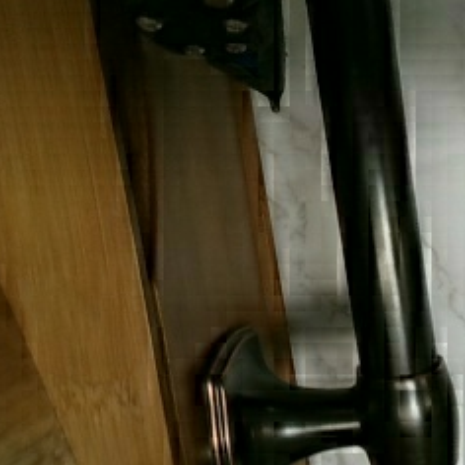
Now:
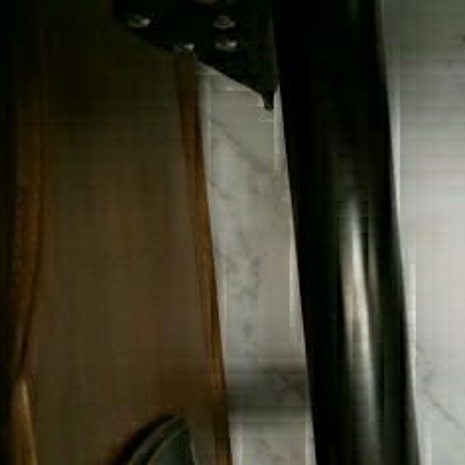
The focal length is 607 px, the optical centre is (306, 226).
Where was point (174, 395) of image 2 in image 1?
[246, 309]
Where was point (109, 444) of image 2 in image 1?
[207, 332]
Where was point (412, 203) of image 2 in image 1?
[431, 149]
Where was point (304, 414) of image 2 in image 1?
[349, 334]
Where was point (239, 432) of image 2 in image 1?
[302, 351]
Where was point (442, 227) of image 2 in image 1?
[457, 167]
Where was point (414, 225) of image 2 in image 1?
[434, 167]
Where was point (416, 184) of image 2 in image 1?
[433, 132]
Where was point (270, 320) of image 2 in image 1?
[317, 255]
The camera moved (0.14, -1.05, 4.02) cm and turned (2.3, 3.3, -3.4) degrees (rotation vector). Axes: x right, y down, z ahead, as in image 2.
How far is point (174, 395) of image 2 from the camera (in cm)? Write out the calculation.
In image 1: (246, 309)
Lens distortion: small
With the camera's turn undone = (246, 309) rotated by (-2.3, -3.3, 3.4) degrees = (204, 330)
Disparity in y = 330 − 395 = -65 px
Pixels from centre = 330 − 226 = 104 px
Depth = (focal length × move down − pixels from centre × move ahead) / disparity = (607 × (-1.05) − 104 × 4.02) / (-65) = (-637.35 − 418.08) / (-65) = -1055.43 / (-65) = 16.2 cm
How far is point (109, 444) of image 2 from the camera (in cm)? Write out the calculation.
In image 1: (207, 332)
Lens distortion: small
With the camera's turn undone = (207, 332) rotated by (-2.3, -3.3, 3.4) degrees = (163, 351)
Disparity in y = 351 − 444 = -93 px
Pixels from centre = 351 − 226 = 125 px
Depth = (focal length × move down − pixels from centre × move ahead) / disparity = (607 × (-1.05) − 125 × 4.02) / (-93) = (-637.35 − 502.5) / (-93) = -1139.85 / (-93) = 12.3 cm
